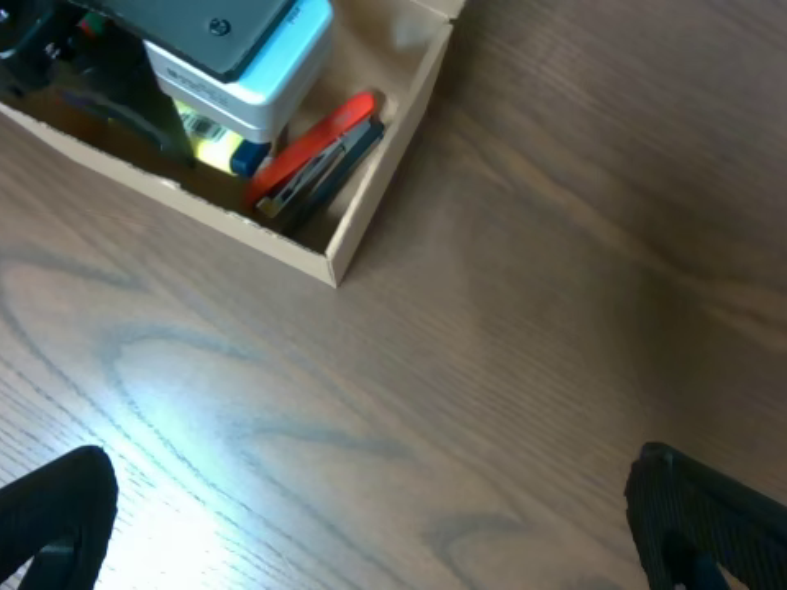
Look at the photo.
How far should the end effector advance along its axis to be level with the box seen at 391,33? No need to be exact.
Approximately 0.25 m.

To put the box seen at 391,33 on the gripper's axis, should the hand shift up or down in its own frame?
Up.

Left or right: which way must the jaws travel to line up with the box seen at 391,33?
Right.

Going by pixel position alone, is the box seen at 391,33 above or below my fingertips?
Above.

